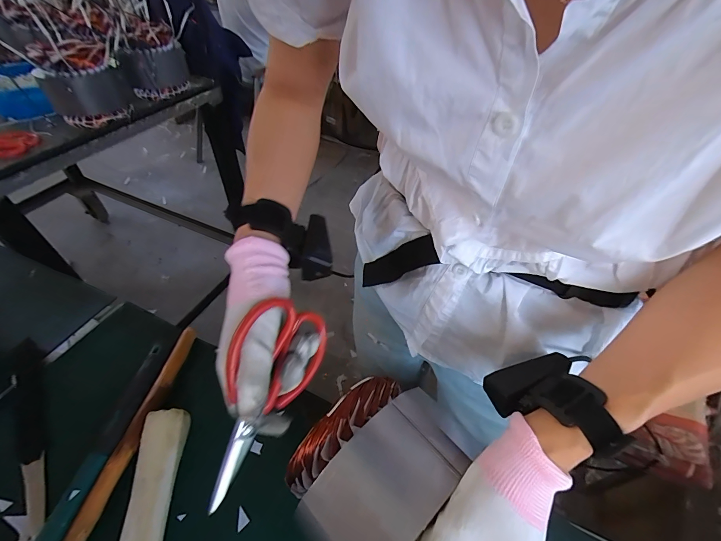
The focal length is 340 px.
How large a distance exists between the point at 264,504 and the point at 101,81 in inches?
34.30

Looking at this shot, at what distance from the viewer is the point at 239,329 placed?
9.92 inches

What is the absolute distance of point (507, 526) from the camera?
209 millimetres

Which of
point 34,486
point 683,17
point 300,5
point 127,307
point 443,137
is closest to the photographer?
point 683,17

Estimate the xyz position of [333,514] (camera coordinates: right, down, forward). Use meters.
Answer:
(-0.019, 0.171, 0.235)

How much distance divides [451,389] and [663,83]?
378 millimetres

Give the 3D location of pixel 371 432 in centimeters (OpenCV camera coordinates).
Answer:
(0.8, 12.2, 25.4)

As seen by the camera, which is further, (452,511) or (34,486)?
(34,486)

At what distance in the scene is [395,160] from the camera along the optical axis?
1.078 feet

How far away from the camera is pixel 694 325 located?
21.8 cm

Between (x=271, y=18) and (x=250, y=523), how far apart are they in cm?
45.8

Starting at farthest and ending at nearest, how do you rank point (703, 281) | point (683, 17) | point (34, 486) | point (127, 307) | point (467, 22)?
point (127, 307) → point (34, 486) → point (703, 281) → point (467, 22) → point (683, 17)

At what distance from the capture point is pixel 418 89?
185mm

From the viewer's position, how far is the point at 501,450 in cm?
22.8

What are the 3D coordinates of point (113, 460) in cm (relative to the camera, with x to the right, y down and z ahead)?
(-24.9, 19.2, 34.0)

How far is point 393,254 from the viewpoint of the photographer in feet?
1.20

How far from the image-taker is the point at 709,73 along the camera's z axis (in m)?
0.13

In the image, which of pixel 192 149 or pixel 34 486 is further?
pixel 192 149

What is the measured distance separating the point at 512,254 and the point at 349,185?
1.623 ft

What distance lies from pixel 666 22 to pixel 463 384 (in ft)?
1.21

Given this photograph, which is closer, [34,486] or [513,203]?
[513,203]

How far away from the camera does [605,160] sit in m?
0.16

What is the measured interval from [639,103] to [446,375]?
353 mm
